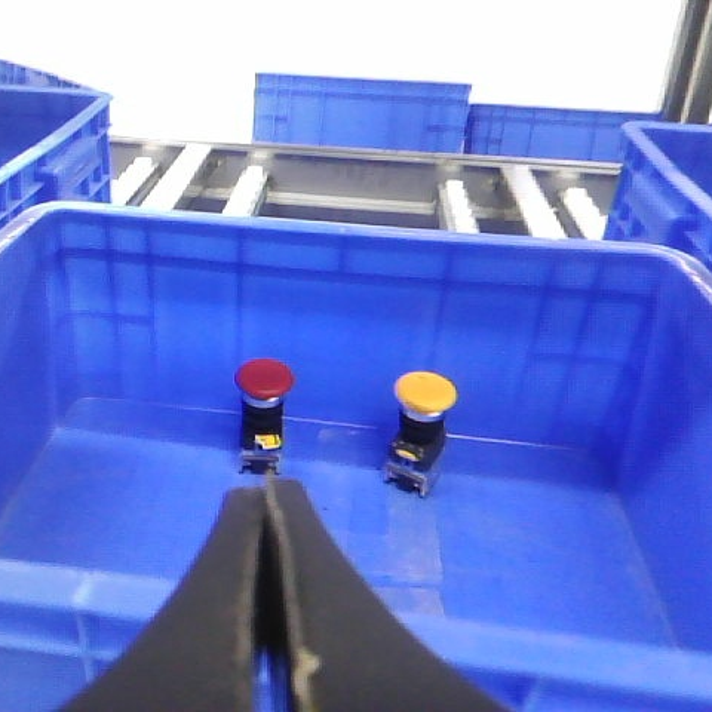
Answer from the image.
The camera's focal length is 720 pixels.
Keeping the yellow button located at <422, 392> where it is, which way must the red button located at <266, 378> be moved to reach it, right or left? right
which direction does the blue crate located at <6, 478> need to be dragged to reach the red button located at <266, 378>, right or left? right
Does the width of the red button located at <266, 378> fall short of 9 cm? yes
Is the width of the yellow button located at <422, 392> too great for fingers that open to 2 cm? yes
